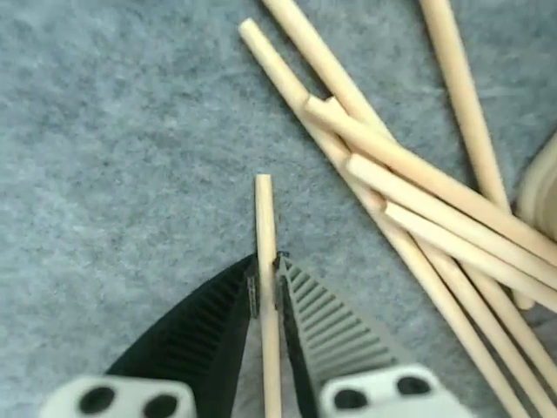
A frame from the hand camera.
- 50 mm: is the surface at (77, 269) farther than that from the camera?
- yes
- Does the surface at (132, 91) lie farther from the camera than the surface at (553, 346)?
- no
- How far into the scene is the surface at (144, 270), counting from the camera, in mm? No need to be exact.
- 115 mm
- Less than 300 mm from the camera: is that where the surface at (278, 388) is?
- yes
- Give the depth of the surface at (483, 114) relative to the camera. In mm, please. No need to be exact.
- 97 mm
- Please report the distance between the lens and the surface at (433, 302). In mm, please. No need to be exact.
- 120 mm
